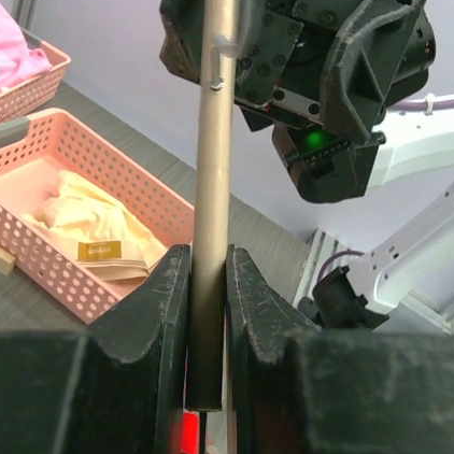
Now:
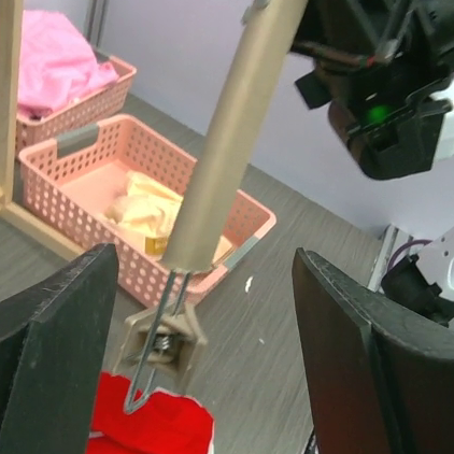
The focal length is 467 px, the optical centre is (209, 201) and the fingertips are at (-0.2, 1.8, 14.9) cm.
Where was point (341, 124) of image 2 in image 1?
[283, 148]
